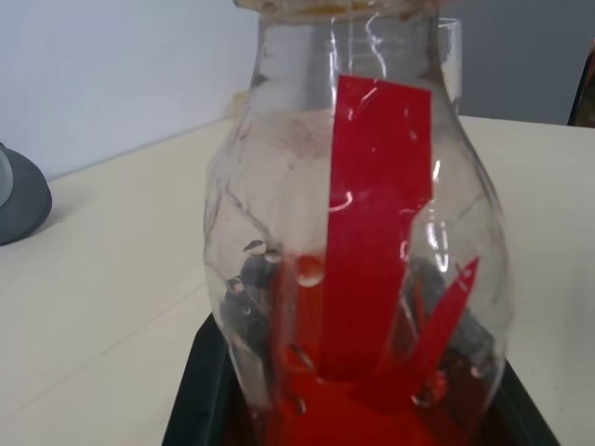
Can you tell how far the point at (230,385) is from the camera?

0.06 m.

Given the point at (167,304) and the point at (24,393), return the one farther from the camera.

The point at (167,304).

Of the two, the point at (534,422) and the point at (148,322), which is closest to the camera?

The point at (534,422).

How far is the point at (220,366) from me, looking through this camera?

0.06 m.

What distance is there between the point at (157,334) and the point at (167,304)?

0.03 m.

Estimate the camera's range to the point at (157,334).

0.26 m.

